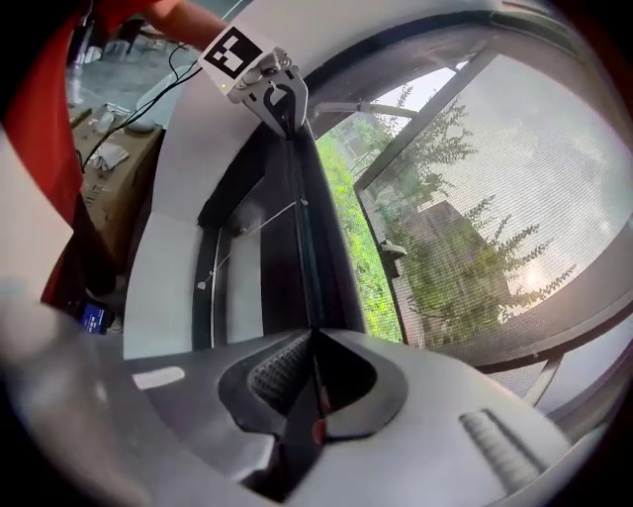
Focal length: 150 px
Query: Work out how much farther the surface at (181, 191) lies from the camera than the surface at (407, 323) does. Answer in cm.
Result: 10.2
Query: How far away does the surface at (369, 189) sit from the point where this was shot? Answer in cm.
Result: 53.5
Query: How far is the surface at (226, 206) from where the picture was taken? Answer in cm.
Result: 58.2
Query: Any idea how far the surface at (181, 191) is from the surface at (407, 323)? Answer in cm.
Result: 90.2
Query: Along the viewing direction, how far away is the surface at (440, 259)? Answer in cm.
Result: 32.0
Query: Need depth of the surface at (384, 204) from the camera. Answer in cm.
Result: 47.9
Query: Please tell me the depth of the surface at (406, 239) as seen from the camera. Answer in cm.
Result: 40.4
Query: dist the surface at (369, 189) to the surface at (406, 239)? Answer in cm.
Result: 25.0
